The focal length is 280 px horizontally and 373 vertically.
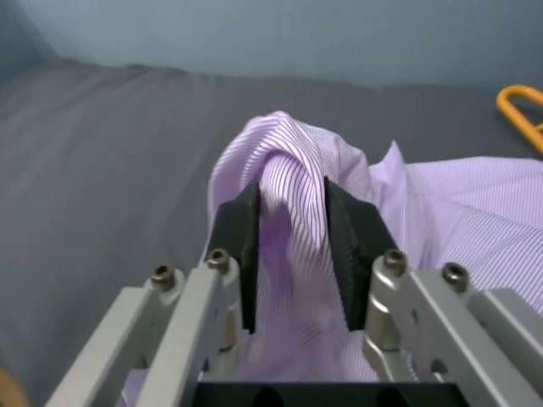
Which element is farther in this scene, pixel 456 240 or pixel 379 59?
pixel 379 59

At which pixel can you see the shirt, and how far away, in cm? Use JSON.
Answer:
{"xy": [293, 169], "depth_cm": 15.0}

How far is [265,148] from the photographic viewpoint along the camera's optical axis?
0.515 ft

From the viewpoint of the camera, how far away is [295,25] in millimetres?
536

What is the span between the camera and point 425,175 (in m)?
0.31

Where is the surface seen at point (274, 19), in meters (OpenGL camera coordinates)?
(0.012, 0.278, -0.551)

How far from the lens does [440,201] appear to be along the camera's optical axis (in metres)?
0.28

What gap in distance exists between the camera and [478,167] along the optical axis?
0.30 m

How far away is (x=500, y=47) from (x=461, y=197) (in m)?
0.26

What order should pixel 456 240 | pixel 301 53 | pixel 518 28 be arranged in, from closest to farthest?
pixel 456 240
pixel 518 28
pixel 301 53

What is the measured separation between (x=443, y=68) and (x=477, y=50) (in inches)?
1.83

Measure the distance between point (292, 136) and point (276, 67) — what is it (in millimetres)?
495

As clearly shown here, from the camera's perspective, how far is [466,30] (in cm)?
41.7

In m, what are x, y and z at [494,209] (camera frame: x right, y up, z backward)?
(0.222, -0.004, -0.268)

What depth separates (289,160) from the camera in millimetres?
153

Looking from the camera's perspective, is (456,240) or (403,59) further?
(403,59)

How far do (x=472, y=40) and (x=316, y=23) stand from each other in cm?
25.0

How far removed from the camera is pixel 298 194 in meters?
0.15

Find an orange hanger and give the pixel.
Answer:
[522, 109]
